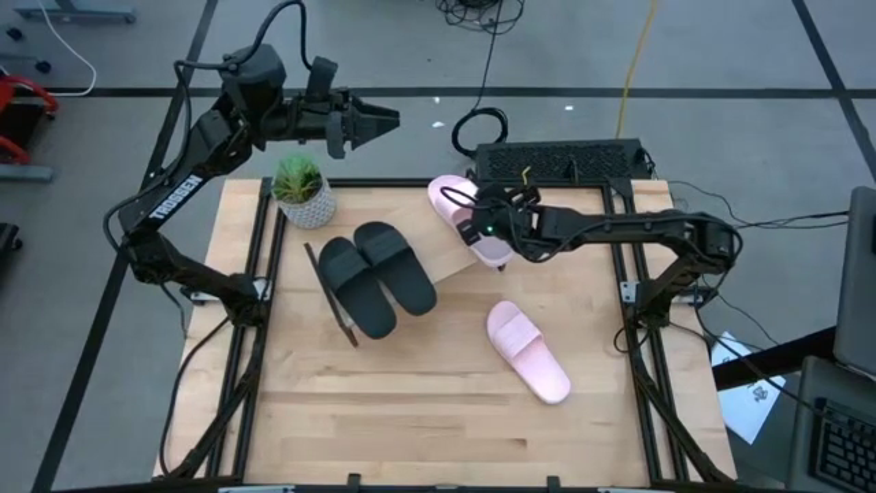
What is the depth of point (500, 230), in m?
0.756
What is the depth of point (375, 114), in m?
0.661
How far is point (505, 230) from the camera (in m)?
0.759
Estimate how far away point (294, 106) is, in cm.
59.8
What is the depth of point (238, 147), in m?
0.584
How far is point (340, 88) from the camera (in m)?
0.675
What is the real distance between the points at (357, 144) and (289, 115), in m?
0.100
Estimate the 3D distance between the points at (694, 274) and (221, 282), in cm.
86.7
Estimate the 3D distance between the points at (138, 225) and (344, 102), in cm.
35.1
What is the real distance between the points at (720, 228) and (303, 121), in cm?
65.0
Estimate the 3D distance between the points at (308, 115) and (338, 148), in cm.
8.5
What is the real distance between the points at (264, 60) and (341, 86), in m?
0.158
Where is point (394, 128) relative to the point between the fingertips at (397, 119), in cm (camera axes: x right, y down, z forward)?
-0.2, 1.7, -1.9
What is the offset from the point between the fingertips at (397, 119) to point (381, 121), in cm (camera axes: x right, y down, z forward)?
-2.0, 1.1, -3.2
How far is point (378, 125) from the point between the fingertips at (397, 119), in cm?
4.2
